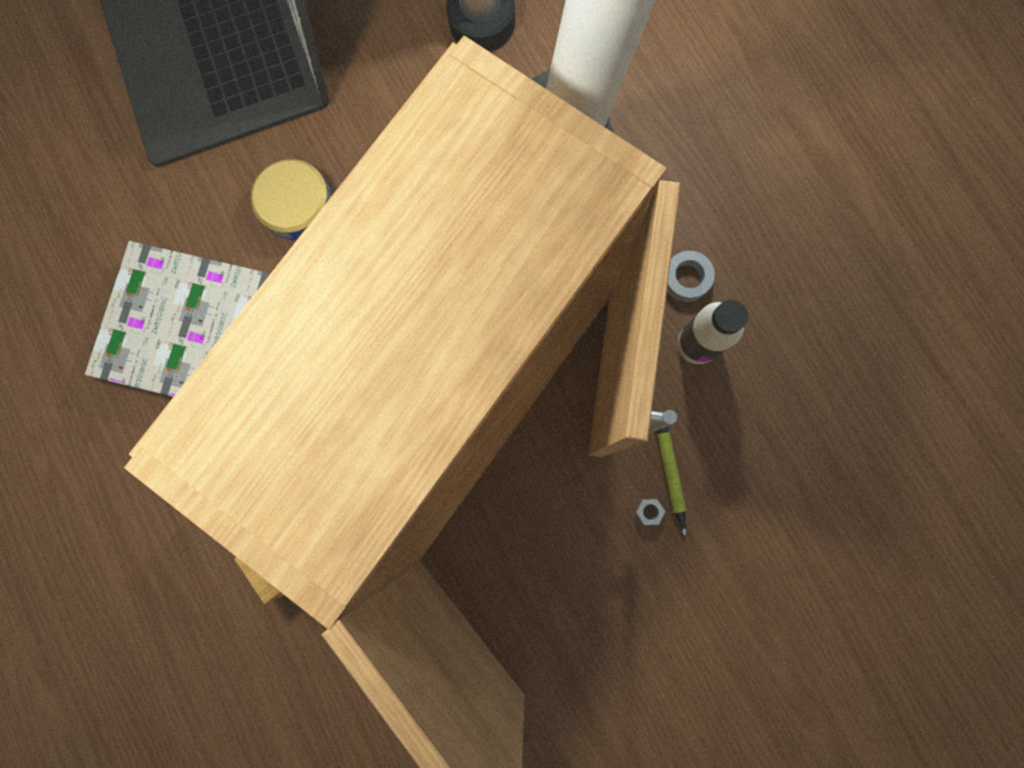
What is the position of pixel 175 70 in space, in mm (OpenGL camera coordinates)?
(-396, 369, -800)

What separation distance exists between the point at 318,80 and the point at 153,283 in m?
0.286

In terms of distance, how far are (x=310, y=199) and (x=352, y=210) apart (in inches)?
12.82

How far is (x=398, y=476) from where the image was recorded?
430 mm

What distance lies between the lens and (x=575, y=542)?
72.1cm

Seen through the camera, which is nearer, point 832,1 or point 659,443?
point 659,443

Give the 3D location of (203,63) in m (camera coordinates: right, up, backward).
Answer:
(-0.362, 0.376, -0.799)

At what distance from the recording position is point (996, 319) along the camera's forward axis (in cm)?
74.0

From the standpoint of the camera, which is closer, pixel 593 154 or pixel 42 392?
pixel 593 154

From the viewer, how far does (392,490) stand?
42.9 cm

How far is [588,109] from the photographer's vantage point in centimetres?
54.6

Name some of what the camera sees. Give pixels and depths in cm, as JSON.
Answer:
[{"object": "nut", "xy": [656, 517], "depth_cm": 71.2}]

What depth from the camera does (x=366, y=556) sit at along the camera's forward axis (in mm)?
423

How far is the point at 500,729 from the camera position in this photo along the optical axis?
1.789ft

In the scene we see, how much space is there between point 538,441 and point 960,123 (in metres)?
0.600

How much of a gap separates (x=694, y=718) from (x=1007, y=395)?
1.565ft

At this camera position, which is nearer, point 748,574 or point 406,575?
point 406,575

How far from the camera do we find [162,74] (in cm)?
80.0
